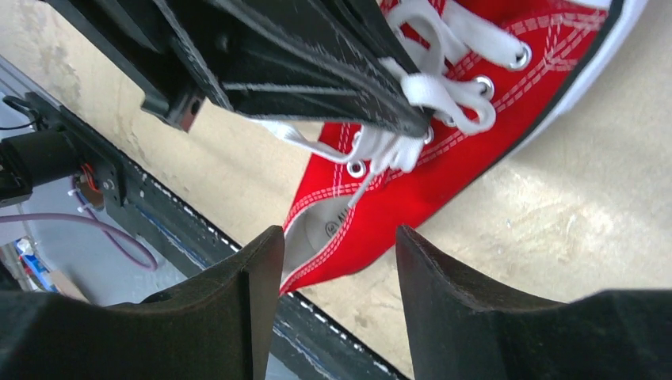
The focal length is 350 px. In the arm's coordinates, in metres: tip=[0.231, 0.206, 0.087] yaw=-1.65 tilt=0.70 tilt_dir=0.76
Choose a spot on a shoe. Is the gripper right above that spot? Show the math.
Shoe: at (512, 57)
Where the gripper would land: (376, 199)
Error right in the picture ≈ 0.051 m
Error up in the picture ≈ 0.070 m
Picture right, in the arm's axes = (cos(yaw), sin(yaw)) = (cos(-1.65), sin(-1.65)) = (-0.079, -0.997)
Picture up, in the arm's axes = (-sin(yaw), cos(yaw)) = (0.997, -0.079)
Move = error right · picture right + error up · picture up = 0.051 · (-0.079, -0.997) + 0.070 · (0.997, -0.079) = (0.066, -0.056) m
Goal = tip + move = (0.231, 0.206) + (0.066, -0.056) = (0.297, 0.150) m
Distance to move = √(0.066² + (-0.056)²) = 0.087 m
Lined up (within 0.02 m)? 0.087 ≥ 0.02, so no
